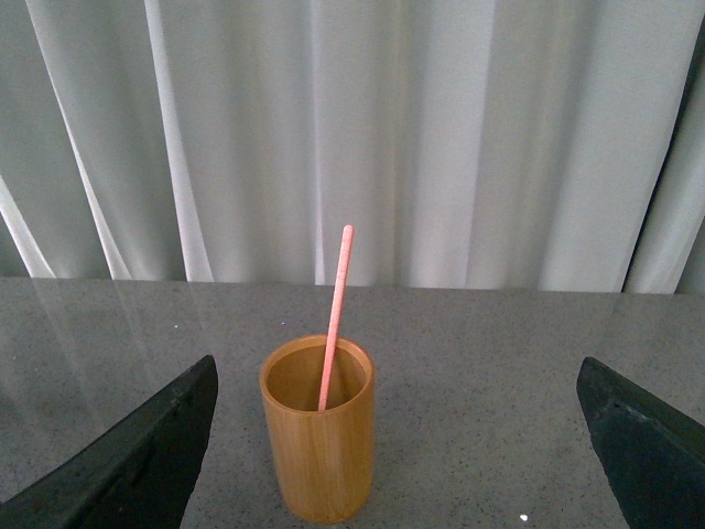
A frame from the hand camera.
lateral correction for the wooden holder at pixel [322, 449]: left
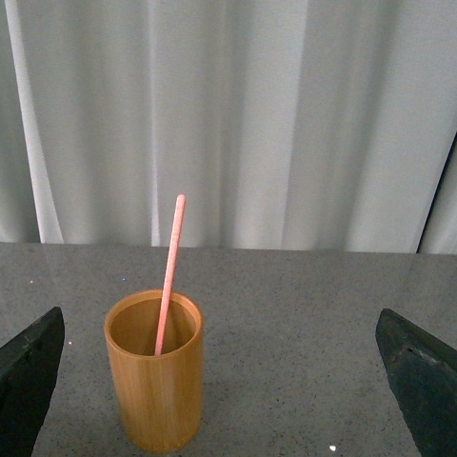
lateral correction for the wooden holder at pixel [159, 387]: left
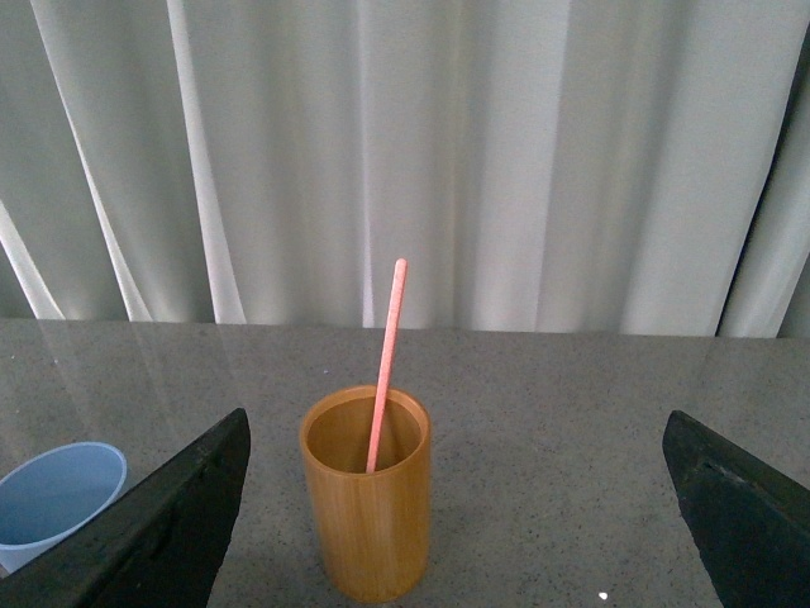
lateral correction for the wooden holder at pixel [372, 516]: left
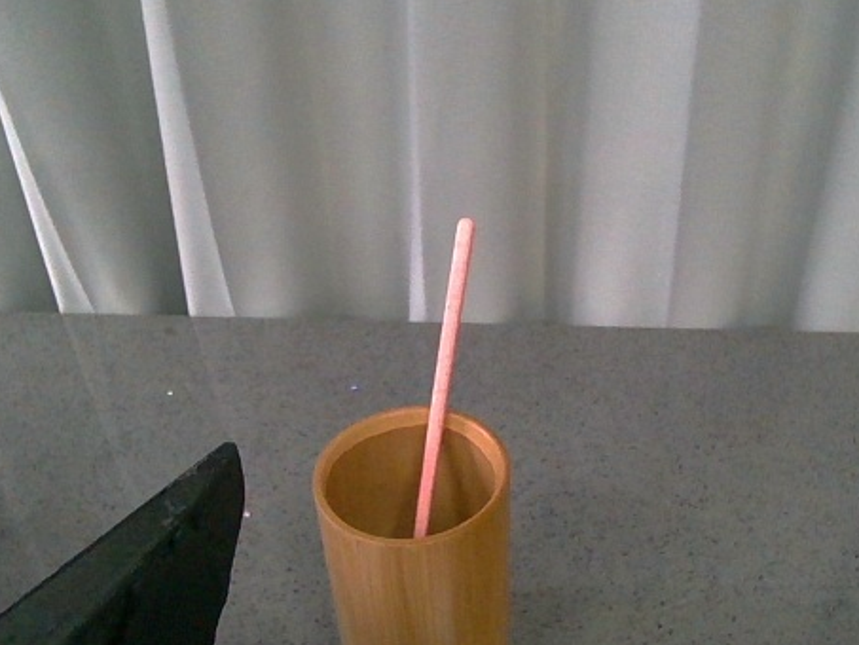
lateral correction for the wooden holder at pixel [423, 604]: left
